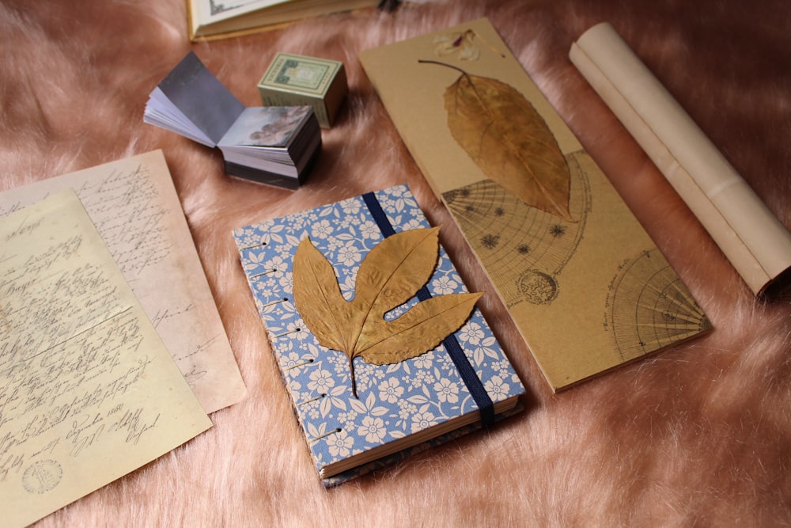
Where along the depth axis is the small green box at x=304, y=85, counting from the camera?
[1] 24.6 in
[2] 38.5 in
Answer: [1]
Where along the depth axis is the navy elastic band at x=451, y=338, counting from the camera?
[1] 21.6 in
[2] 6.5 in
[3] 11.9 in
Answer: [1]
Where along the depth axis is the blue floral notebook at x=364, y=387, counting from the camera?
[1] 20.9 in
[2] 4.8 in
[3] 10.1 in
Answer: [1]
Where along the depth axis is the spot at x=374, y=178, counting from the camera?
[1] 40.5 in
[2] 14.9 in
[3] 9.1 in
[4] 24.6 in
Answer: [4]
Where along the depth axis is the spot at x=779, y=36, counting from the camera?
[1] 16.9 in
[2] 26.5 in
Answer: [2]
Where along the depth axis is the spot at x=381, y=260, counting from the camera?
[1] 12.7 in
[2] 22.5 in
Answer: [2]
